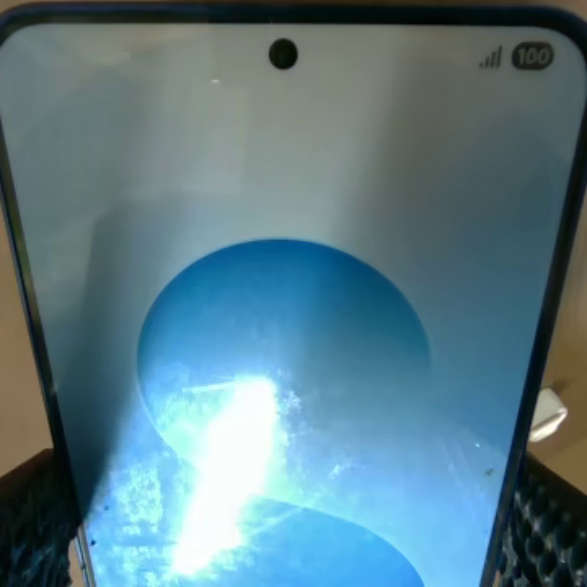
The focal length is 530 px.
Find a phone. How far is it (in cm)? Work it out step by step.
Position in the image: (292, 173)
Edge pixels: (23, 295), (560, 295)
Apparent size = 560 - 23 = 537 px
Actual size: about 7.4 cm
Distance from the camera = focal length * actual size / apparent size = 530 * 7.4 / 537 = 7.3 cm
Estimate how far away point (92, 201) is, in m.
0.068
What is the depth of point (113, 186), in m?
0.068
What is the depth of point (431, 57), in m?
0.060
